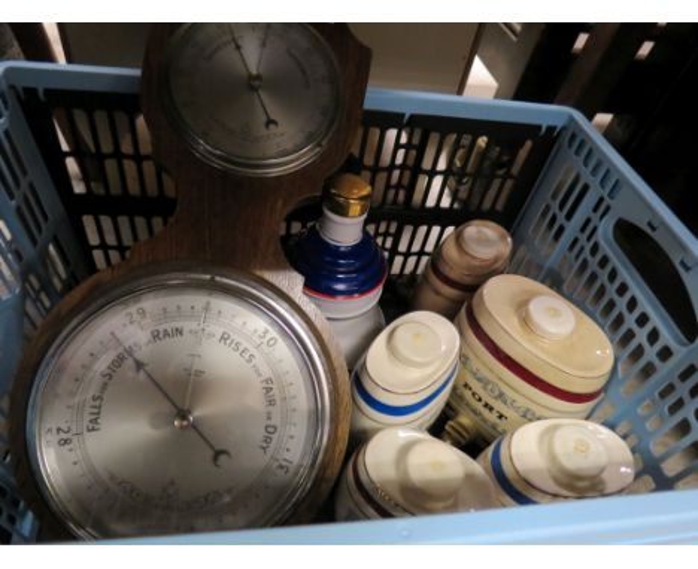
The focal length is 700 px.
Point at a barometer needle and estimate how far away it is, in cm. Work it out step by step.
Location: (172, 401)
Opposite edges: (111, 332), (219, 458)
Apparent size = √((219 − 111)² + (458 − 332)²) = 166 px
Actual size ≈ 11.0 cm
Depth = focal length × actual size / apparent size = 700 × 11.0 / 166 = 46.4 cm
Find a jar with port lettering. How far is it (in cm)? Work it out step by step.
Location: (524, 361)
Opposite edges: (442, 435), (580, 310)
Apparent size = √((580 − 442)² + (435 − 310)²) = 186 px
Actual size ≈ 14.0 cm
Depth = focal length × actual size / apparent size = 700 × 14.0 / 186 = 52.7 cm
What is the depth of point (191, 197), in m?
0.476
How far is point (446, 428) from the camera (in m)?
0.587
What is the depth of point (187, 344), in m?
0.470
